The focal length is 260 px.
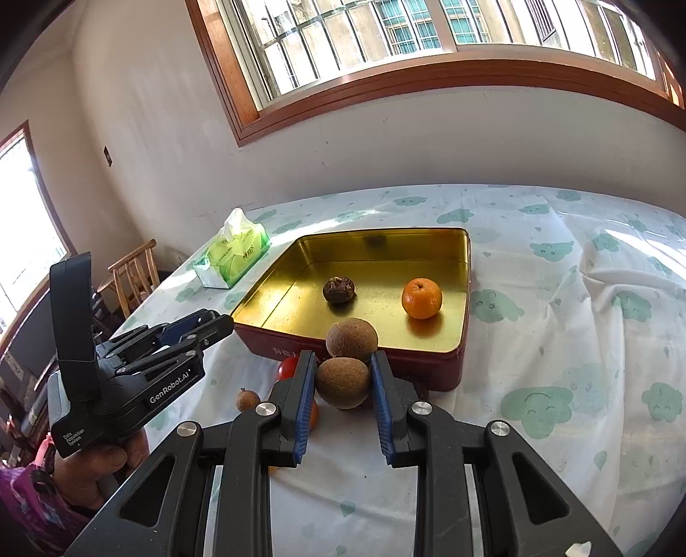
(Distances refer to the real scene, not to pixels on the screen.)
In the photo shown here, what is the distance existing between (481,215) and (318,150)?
54.8 cm

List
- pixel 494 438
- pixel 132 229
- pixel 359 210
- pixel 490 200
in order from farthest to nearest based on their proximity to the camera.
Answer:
1. pixel 132 229
2. pixel 359 210
3. pixel 490 200
4. pixel 494 438

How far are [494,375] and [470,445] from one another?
0.495 feet

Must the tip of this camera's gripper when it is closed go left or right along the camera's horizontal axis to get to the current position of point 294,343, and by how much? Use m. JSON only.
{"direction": "left", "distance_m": 0.043}

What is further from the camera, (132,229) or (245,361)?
(132,229)

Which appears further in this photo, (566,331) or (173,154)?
(173,154)

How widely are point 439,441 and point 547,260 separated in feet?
1.032

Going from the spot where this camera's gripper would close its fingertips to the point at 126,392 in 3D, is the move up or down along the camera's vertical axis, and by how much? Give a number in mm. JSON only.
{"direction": "down", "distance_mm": 21}

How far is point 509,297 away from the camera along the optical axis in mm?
237

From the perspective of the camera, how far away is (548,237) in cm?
28.6

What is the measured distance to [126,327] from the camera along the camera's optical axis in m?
0.458

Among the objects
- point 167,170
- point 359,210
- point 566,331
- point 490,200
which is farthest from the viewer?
point 167,170

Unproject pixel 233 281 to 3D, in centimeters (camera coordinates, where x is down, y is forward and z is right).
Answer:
(-1.6, 42.7, -18.5)

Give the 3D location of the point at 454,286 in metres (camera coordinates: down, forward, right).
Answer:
(-0.005, 0.276, 0.126)

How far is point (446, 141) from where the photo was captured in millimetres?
531

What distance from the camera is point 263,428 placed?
6.8 cm

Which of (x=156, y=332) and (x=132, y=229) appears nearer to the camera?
(x=156, y=332)

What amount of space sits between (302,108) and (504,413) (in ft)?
2.691

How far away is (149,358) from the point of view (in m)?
0.139

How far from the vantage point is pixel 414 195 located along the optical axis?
0.503 metres

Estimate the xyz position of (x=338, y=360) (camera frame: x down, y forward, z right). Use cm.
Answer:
(3.0, 11.2, -0.1)

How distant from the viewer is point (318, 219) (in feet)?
1.786

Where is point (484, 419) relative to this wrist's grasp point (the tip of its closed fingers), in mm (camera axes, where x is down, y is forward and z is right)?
(58, 28, 105)

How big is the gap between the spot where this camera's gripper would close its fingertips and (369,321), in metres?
0.151

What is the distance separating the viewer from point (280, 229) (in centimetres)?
56.4

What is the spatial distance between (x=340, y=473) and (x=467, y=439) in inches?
5.46

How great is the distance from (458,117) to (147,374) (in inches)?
27.55
